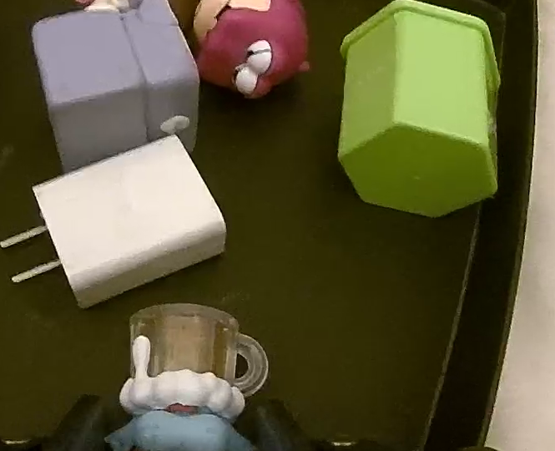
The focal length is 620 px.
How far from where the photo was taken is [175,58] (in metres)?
0.175

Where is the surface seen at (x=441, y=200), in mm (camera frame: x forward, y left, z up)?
(201, -54, 8)

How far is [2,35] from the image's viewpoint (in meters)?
0.230

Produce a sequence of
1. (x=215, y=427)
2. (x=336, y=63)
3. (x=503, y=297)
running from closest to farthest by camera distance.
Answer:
1. (x=215, y=427)
2. (x=503, y=297)
3. (x=336, y=63)

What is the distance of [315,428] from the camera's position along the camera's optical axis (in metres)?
0.169

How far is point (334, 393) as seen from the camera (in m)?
0.175

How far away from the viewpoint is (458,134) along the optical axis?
17.3 centimetres

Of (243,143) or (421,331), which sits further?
(243,143)

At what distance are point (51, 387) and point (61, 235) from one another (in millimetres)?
44

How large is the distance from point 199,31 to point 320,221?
0.262ft

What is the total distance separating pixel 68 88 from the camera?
16.4 centimetres

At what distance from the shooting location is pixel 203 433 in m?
0.124

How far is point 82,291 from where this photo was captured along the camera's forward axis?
0.539 feet

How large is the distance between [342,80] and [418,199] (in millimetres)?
62

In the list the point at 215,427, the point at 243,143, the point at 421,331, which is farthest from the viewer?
the point at 243,143

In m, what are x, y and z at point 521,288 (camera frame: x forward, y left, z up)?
(0.189, -0.079, -0.019)

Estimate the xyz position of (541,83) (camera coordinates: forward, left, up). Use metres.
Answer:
(0.238, -0.111, 0.059)

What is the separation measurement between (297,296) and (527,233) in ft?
0.269

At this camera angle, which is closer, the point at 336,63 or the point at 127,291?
the point at 127,291

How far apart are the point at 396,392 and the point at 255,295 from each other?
0.052 metres

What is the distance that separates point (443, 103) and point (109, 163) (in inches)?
3.91

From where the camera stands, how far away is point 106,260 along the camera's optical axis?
0.541 ft

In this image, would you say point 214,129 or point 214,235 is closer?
point 214,235
